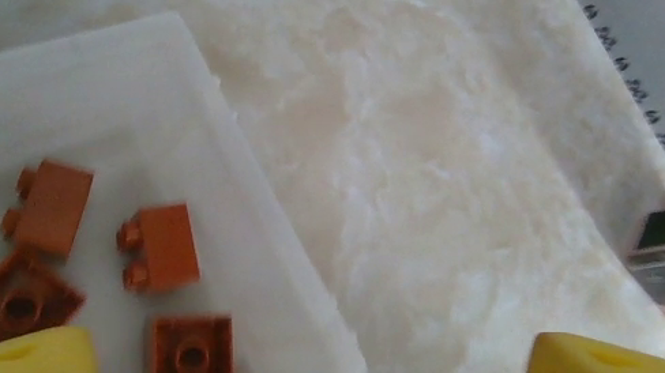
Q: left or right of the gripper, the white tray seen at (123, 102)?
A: left
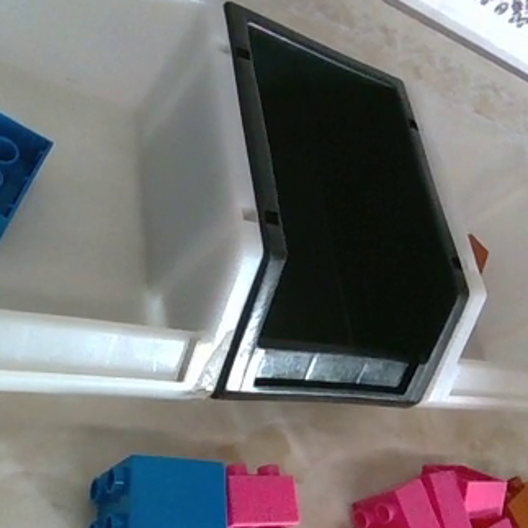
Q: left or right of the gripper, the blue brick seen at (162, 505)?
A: left
